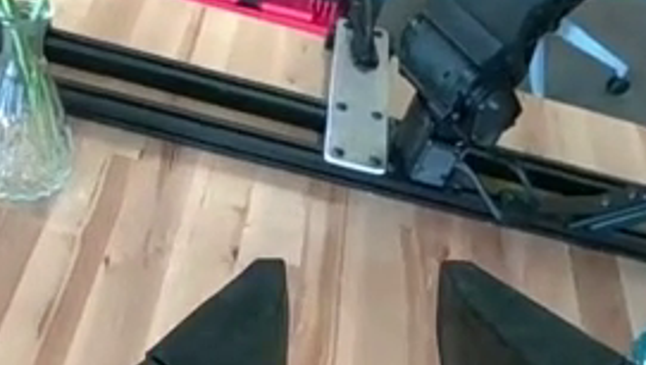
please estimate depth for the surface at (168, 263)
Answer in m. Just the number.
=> 0.530
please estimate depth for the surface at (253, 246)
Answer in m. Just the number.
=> 0.559
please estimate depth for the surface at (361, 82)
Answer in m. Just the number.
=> 0.677
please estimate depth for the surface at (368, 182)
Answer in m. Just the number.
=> 0.618
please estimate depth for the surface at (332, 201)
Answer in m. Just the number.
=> 0.608
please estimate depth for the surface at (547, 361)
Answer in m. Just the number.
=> 0.075
